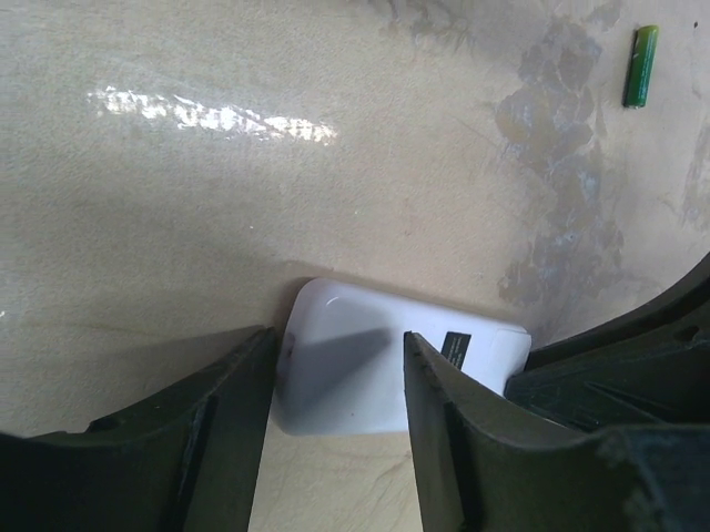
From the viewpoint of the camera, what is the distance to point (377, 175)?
0.164 m

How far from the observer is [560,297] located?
0.255m

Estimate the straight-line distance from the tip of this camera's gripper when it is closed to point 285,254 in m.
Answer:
0.035

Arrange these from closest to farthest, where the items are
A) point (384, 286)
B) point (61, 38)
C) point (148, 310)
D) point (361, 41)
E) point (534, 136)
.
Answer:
point (61, 38), point (148, 310), point (361, 41), point (384, 286), point (534, 136)

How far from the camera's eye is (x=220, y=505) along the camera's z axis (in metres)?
0.088

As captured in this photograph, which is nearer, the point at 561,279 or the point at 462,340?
the point at 462,340

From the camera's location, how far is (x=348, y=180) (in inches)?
6.20

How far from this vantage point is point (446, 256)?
194 millimetres

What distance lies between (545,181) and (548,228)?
2.7 cm

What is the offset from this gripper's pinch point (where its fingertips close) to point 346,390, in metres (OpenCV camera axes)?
(0.003, 0.018, 0.004)

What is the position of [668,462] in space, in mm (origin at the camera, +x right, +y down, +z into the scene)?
(22, 14, 31)

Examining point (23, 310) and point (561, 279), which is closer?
point (23, 310)

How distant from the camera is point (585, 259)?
262 millimetres

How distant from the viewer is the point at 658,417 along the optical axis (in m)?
0.181

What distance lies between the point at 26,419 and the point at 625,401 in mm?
216

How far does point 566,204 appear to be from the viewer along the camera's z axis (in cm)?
23.9

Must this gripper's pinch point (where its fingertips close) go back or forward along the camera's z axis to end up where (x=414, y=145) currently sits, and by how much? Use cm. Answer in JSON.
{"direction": "forward", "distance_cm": 2.3}

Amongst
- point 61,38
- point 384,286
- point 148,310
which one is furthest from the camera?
point 384,286

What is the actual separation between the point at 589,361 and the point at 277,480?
0.459ft

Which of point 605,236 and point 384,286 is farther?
point 605,236

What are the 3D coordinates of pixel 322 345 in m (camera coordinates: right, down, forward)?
(-0.013, 0.025, 0.142)

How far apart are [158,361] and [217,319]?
22 mm

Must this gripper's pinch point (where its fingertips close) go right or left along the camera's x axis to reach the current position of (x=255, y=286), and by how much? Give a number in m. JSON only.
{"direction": "left", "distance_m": 0.028}

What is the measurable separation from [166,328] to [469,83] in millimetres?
151

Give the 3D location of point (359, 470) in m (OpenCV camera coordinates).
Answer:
(-0.001, 0.089, 0.190)

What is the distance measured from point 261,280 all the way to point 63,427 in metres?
0.069

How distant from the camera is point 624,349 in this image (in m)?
0.181
